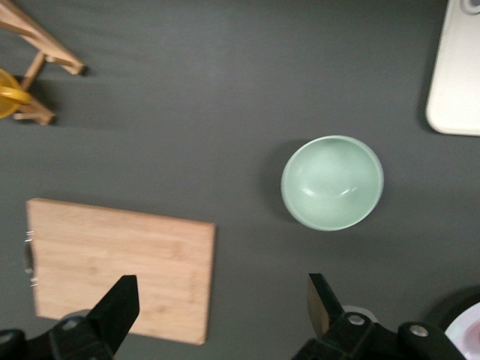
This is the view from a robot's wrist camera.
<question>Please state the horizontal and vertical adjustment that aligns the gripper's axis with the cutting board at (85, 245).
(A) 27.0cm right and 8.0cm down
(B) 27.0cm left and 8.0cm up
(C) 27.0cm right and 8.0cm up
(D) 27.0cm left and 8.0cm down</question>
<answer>D</answer>
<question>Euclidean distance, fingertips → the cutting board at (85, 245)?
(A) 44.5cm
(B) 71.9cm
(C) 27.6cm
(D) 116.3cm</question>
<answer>A</answer>
